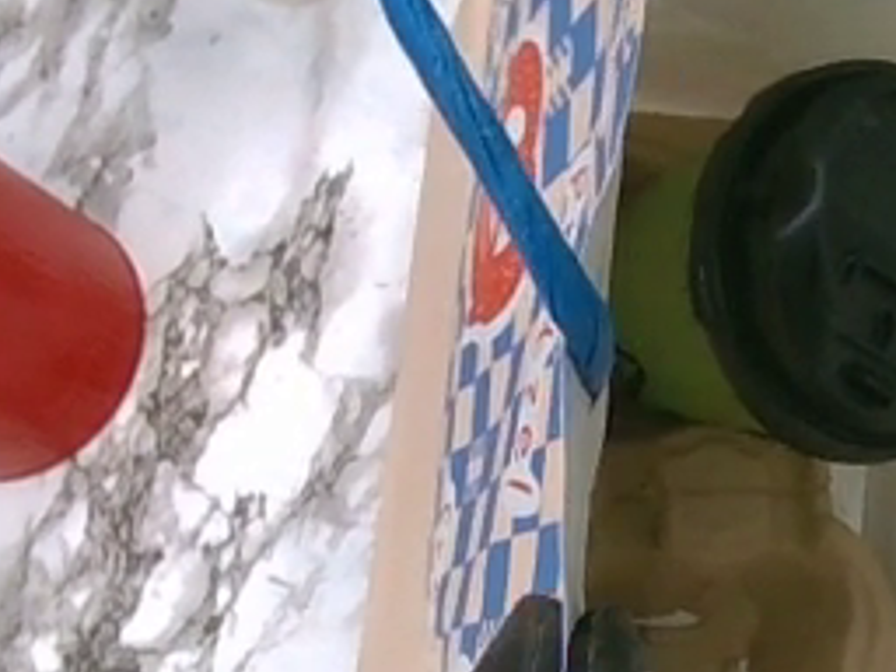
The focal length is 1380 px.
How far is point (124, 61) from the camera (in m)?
0.526
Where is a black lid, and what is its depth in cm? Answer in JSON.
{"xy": [869, 239], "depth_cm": 28.9}
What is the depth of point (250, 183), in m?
0.504
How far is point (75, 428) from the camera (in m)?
0.483
